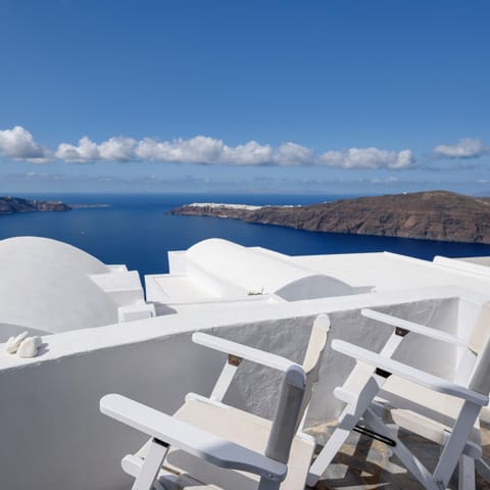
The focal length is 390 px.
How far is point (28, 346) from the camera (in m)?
1.678
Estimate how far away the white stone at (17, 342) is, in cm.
173.5
